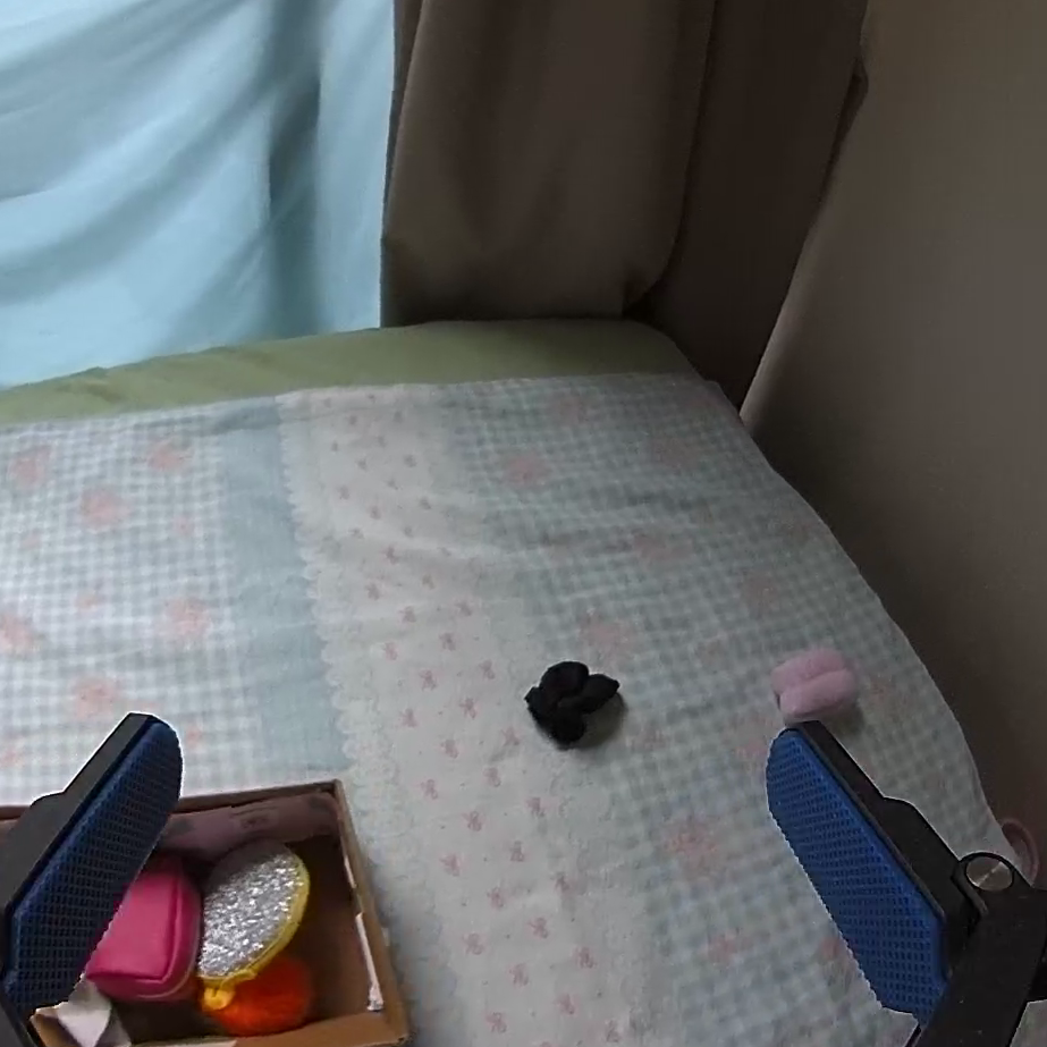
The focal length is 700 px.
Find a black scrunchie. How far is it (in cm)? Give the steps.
Location: (571, 700)
Edges: (540, 732), (590, 672)
Span in pixels = sqrt((590 - 540)**2 + (732 - 672)**2) = 78 px
Real span ~ 6.1 cm
Depth = focal length * real span / span in pixels = 700 * 6.1 / 78 = 54.7 cm
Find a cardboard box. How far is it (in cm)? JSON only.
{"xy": [378, 977], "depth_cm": 32.8}
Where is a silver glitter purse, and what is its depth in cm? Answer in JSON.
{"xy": [248, 906], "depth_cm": 36.5}
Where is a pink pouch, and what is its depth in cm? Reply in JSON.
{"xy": [144, 934], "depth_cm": 34.0}
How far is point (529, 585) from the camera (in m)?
0.623
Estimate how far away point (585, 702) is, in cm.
52.4
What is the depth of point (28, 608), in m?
0.539
